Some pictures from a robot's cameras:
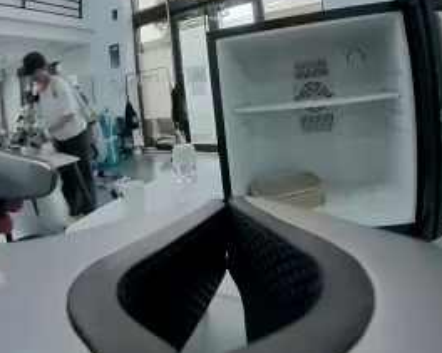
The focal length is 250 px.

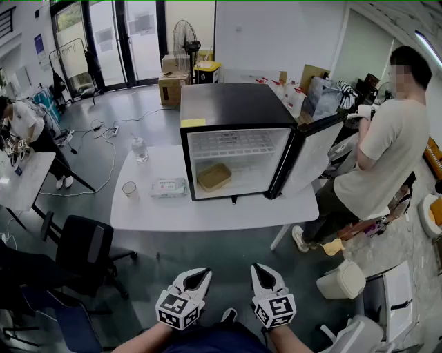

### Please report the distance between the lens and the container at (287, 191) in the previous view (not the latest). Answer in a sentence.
As far as I can tell, the container at (287, 191) in the previous view (not the latest) is 2 feet from the camera.

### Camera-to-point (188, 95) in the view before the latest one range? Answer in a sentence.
Along the camera's viewing axis, point (188, 95) in the view before the latest one is 14 feet out.

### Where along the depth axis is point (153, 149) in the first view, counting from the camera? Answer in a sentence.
The camera is separated from point (153, 149) in the first view by 16 feet.

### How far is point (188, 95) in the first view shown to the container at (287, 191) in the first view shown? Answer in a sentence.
The real-world distance between point (188, 95) in the first view shown and the container at (287, 191) in the first view shown is approximately 13 feet.

